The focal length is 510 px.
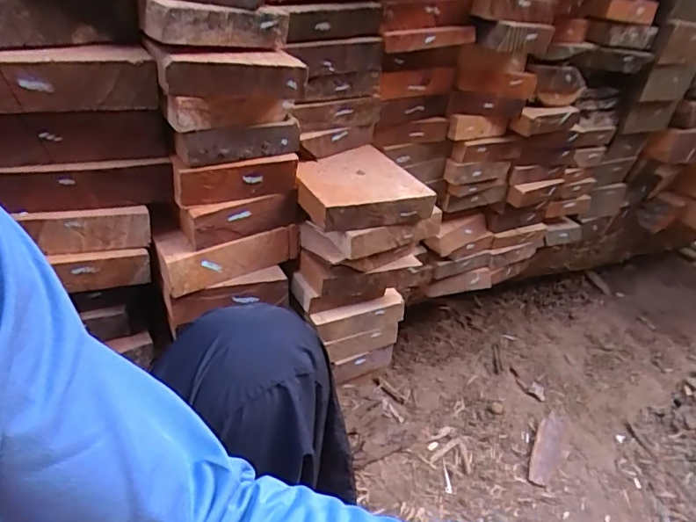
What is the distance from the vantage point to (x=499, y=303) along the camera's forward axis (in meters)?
1.168

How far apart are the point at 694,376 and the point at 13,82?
1372 millimetres

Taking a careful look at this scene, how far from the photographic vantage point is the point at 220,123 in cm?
45.4

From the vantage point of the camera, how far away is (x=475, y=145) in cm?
71.0

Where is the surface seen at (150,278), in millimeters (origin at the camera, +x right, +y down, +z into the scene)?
(-203, 18, 519)

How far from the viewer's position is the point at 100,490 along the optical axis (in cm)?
23.3

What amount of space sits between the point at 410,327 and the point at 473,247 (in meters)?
0.297

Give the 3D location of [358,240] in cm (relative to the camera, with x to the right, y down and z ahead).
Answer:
(1.0, -2.1, 51.7)

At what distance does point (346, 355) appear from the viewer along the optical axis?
609 millimetres

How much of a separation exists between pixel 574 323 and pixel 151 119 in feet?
3.383

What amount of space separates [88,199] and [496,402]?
0.785 metres

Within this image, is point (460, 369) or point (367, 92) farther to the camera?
point (460, 369)

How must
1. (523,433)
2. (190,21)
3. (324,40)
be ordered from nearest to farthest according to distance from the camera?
1. (190,21)
2. (324,40)
3. (523,433)

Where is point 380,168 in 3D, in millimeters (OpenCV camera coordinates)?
(37, -105, 572)

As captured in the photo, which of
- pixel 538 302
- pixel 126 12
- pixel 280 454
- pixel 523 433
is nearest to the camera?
pixel 280 454

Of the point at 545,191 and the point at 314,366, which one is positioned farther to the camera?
the point at 545,191

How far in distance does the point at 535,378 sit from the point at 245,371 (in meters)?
0.847

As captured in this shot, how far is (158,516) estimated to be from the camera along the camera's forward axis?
248 millimetres

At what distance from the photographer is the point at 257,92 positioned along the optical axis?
448 mm

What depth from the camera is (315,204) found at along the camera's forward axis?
1.678 feet

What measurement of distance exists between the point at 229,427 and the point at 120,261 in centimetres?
24.4

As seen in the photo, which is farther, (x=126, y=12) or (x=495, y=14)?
(x=495, y=14)

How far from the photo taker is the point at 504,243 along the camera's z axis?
0.874 metres
